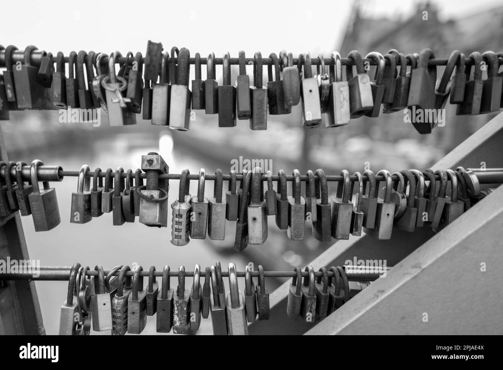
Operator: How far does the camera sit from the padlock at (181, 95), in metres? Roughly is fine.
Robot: 0.34 m
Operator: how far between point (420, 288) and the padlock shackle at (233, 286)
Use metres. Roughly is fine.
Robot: 0.17 m
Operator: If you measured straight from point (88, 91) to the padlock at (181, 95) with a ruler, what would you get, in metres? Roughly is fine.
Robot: 0.09 m
